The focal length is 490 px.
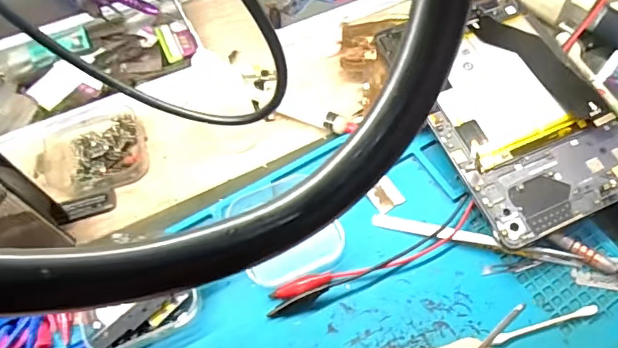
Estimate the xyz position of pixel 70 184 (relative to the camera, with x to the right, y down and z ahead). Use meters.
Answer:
(-0.157, 0.008, 0.376)

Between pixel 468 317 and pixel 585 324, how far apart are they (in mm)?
72

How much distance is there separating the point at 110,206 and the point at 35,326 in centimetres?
8.7

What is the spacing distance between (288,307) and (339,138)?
4.98 inches

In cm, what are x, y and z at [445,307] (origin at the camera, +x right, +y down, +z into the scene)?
(8.4, 8.3, 28.9)

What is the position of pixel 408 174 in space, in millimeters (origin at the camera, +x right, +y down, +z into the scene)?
(72, 0, 340)

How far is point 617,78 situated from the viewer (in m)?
0.340

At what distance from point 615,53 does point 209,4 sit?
347 millimetres

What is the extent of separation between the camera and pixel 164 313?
305mm

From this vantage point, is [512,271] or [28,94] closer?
[512,271]

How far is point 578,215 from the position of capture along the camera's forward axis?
0.944 feet

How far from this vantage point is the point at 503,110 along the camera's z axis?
0.337 meters

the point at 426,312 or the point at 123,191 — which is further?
the point at 123,191

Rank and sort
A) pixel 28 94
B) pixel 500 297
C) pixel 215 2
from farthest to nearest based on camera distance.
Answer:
1. pixel 215 2
2. pixel 28 94
3. pixel 500 297

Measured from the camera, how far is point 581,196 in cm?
29.4

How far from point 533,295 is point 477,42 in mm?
203

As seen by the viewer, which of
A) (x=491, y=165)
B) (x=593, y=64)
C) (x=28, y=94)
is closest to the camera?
(x=491, y=165)

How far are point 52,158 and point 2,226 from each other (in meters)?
0.074

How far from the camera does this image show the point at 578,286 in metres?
0.281

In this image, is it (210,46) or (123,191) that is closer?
(123,191)

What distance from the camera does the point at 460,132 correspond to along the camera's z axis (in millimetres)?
334

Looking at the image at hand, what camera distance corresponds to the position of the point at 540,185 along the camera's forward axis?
0.999ft

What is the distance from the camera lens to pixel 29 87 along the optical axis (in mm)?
425
